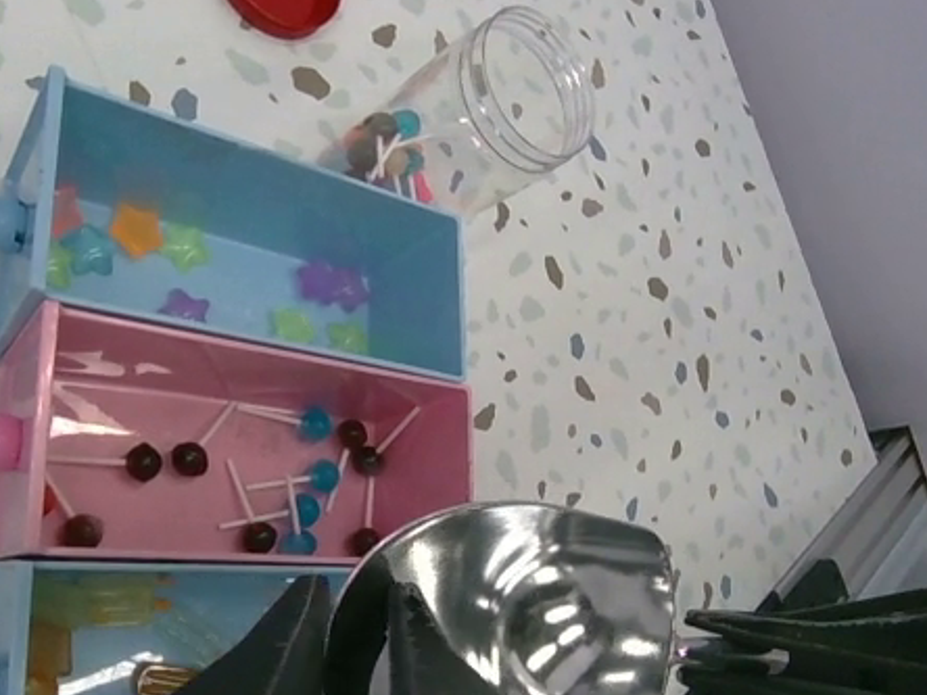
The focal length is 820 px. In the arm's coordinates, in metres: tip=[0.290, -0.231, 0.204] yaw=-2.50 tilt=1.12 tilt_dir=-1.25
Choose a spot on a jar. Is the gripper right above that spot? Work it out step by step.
Jar: at (493, 115)
Where the gripper would land: (356, 591)
Error right in the picture ~ 0.106 m
Error up in the picture ~ 0.178 m
Picture right, in the arm's axes = (cos(yaw), sin(yaw)) = (cos(-2.50), sin(-2.50)) = (-0.801, -0.598)
Picture up, in the arm's axes = (-sin(yaw), cos(yaw)) = (0.598, -0.801)
Move = error right * picture right + error up * picture up = 0.106 * (-0.801, -0.598) + 0.178 * (0.598, -0.801) = (0.022, -0.206) m
Goal = tip + move = (0.290, -0.231) + (0.022, -0.206) = (0.312, -0.437) m
Length of the move = sqrt(0.022**2 + (-0.206)**2) = 0.207 m
Lined up (within 0.02 m)? 0.207 >= 0.02, so no
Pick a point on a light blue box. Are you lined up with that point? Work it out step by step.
Light blue box: at (270, 211)
Where the gripper would land: (356, 591)
Error right in the picture ~ 0.053 m, ignoring height (the point only appears left of the landing spot because of the viewpoint)
Error up in the picture ~ 0.156 m
Picture right, in the arm's axes = (cos(yaw), sin(yaw)) = (cos(-2.50), sin(-2.50)) = (-0.801, -0.598)
Picture up, in the arm's axes = (-sin(yaw), cos(yaw)) = (0.598, -0.801)
Move = error right * picture right + error up * picture up = 0.053 * (-0.801, -0.598) + 0.156 * (0.598, -0.801) = (0.051, -0.157) m
Goal = tip + move = (0.290, -0.231) + (0.051, -0.157) = (0.341, -0.388) m
Length of the move = sqrt(0.051**2 + (-0.157)**2) = 0.165 m
Lined up (within 0.02 m)? 0.165 >= 0.02, so no
